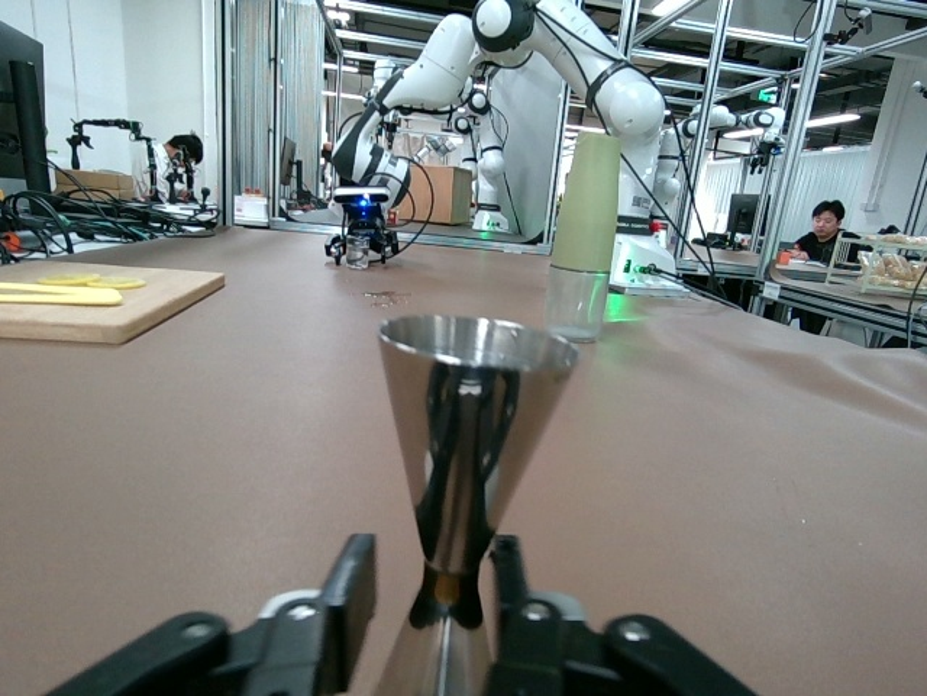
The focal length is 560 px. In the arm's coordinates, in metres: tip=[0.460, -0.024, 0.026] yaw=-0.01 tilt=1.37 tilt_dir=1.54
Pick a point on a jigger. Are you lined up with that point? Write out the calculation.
Jigger: pixel (467, 435)
Spot straight below the gripper: (433, 566)
Offset right in the image ≈ 0.005 m
Offset up in the image ≈ -0.035 m (measured in the arm's xy plane; from this camera angle, the point appears above the landing spot)
Image right, in the arm's axes = (cos(yaw), sin(yaw)) = (cos(-0.01), sin(-0.01)) = (1.000, -0.010)
Image up, in the arm's axes = (-sin(yaw), cos(yaw)) = (0.010, 1.000)
Move = offset right * image right + offset up * image up = 0.005 * (1.000, -0.010) + (-0.035) * (0.010, 1.000) = (0.005, -0.035) m
Goal = tip + move = (0.460, -0.024) + (0.005, -0.035) = (0.465, -0.059) m
Distance to move = sqrt(0.005^2 + (-0.035)^2) = 0.035 m
Lined up (within 0.02 m)? 0.035 >= 0.02, so no
